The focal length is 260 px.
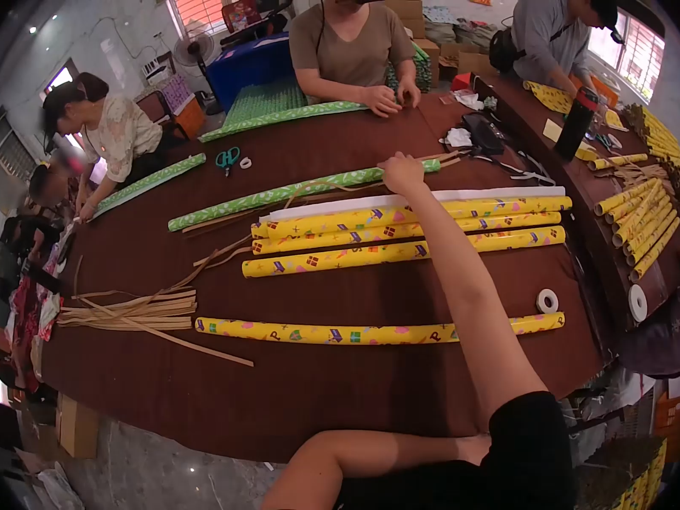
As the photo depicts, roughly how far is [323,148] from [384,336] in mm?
513

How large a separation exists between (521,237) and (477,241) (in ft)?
0.36

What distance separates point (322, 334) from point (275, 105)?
164.0 centimetres

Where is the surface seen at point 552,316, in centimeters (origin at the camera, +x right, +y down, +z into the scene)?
(39.0, 11.3, 35.0)

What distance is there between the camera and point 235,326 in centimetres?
42.3

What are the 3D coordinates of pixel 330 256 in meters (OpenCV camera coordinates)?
(-0.017, 0.003, 0.468)

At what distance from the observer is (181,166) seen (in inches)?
28.32

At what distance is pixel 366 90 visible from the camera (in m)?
0.69

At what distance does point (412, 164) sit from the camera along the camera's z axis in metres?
0.48

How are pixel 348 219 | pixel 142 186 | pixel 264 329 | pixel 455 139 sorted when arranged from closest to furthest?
pixel 264 329, pixel 348 219, pixel 455 139, pixel 142 186

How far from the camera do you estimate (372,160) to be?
62.1cm

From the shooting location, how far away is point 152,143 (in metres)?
0.81

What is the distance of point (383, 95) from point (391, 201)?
40.9 centimetres

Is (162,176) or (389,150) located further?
(162,176)

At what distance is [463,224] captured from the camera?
0.47m

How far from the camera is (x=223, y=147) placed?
750 mm

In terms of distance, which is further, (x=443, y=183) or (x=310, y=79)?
(x=310, y=79)

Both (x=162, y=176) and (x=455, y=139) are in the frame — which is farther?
(x=162, y=176)

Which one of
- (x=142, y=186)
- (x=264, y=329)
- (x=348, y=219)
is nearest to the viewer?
(x=264, y=329)

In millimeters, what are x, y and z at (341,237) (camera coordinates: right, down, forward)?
(3, -33, 489)

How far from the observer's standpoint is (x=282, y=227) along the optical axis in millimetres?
485

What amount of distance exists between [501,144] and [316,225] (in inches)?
23.22

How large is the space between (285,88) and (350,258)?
5.704 feet
